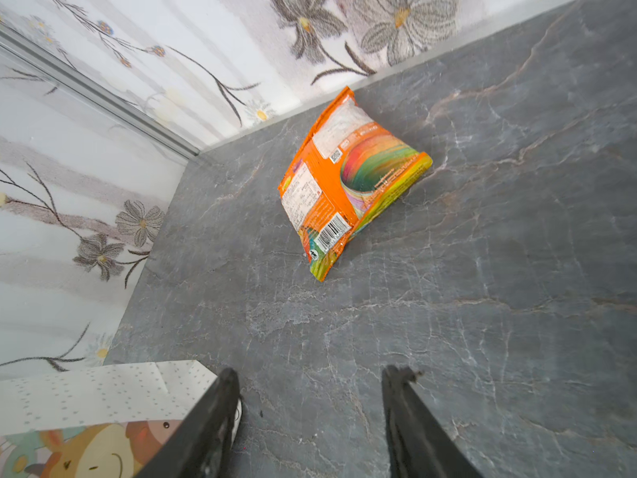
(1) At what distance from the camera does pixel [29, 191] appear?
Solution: Around 0.503 meters.
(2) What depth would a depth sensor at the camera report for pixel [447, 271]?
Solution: Around 0.188 meters.
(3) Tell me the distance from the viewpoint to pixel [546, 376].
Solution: Around 0.142 meters.
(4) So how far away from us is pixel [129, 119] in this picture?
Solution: Around 0.585 meters.
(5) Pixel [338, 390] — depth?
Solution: Around 0.209 meters.
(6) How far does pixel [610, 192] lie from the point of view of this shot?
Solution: Around 0.149 meters.
